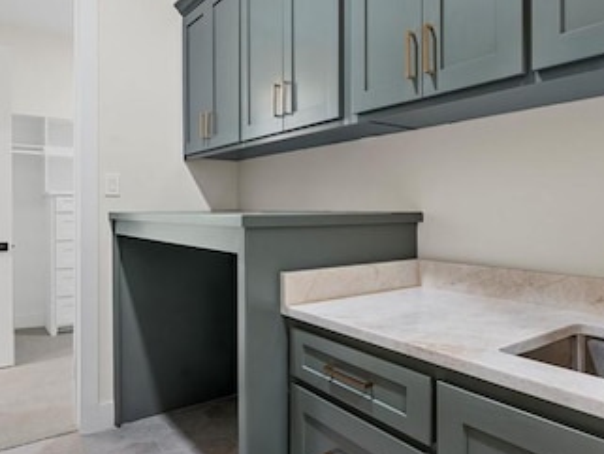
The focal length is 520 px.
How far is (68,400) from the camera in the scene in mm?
3127

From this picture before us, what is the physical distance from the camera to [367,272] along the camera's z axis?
1.72 meters

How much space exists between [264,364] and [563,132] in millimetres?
1103

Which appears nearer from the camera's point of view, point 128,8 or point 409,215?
point 409,215

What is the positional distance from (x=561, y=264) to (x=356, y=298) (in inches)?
24.5

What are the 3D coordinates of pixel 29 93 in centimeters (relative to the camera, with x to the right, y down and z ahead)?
(-246, -122, 478)

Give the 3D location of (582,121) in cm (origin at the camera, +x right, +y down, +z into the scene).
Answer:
(81, -30, 143)

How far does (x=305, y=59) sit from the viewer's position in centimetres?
187

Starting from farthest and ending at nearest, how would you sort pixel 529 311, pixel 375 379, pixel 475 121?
pixel 475 121 → pixel 529 311 → pixel 375 379

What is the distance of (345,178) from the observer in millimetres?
2353

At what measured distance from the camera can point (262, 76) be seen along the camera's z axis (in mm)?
2145

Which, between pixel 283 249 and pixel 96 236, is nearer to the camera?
pixel 283 249

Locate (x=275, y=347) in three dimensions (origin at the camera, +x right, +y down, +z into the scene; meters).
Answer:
(-0.07, 0.34, 1.51)

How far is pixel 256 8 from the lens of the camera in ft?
7.06

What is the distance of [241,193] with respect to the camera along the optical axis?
317cm

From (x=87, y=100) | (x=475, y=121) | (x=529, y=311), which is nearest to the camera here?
(x=529, y=311)

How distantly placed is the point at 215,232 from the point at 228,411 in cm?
161

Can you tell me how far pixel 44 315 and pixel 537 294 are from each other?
4.63m

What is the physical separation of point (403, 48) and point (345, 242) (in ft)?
2.05

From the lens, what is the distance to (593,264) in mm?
1421

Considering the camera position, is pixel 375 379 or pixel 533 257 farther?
pixel 533 257

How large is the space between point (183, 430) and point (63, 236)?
270cm

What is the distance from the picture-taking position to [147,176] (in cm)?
282
